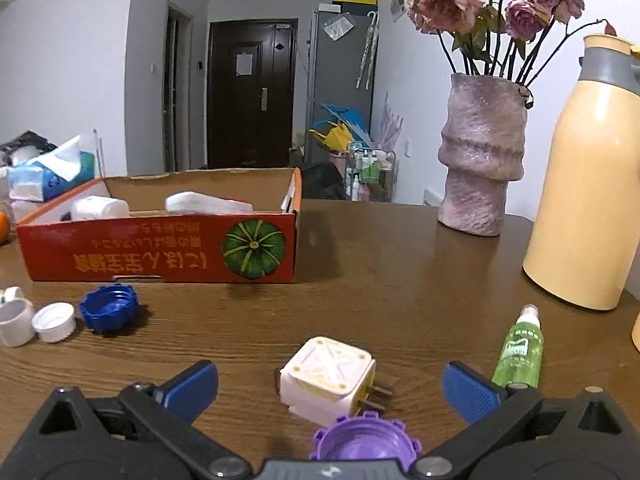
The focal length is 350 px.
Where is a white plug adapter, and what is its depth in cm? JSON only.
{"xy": [327, 379], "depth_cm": 18.1}
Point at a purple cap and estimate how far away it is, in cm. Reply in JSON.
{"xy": [362, 445], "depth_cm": 15.4}
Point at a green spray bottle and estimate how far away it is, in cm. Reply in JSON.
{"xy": [523, 349], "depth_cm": 20.9}
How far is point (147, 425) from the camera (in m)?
0.07
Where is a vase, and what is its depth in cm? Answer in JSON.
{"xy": [478, 162], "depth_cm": 43.7}
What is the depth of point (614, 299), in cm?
31.2
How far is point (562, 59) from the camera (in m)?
0.53
